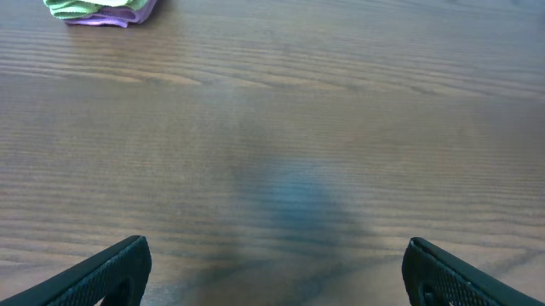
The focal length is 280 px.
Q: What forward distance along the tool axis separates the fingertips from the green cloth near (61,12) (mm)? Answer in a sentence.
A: Counting only the direction the gripper points, the green cloth near (61,12) is ahead of the jaw tips by 281 mm.
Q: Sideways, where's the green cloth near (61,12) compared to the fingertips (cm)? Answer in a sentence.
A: The off-center distance of the green cloth near (61,12) from the gripper centerline is 24.4 cm to the left.
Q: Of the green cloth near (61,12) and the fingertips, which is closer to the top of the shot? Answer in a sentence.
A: The green cloth near (61,12) is closer to the top edge than the fingertips.
